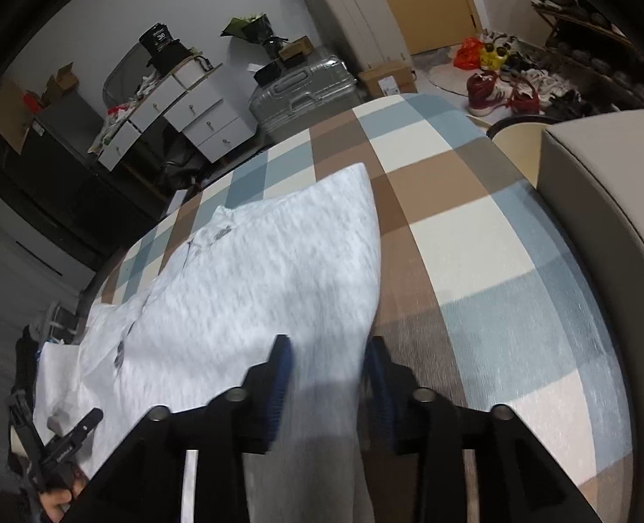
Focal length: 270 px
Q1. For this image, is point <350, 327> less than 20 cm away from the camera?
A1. Yes

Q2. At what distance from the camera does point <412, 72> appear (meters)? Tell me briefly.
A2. Along the camera's viewing axis, point <412, 72> is 1.072 m out.

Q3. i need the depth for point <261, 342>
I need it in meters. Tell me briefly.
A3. Point <261, 342> is at a depth of 0.143 m.

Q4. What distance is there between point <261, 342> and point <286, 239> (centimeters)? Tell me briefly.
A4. The 3D distance between point <261, 342> and point <286, 239> comes to 6.6 cm.

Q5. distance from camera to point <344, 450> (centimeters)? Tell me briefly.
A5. The range from the camera to point <344, 450> is 9.8 cm.

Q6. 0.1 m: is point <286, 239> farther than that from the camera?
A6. Yes

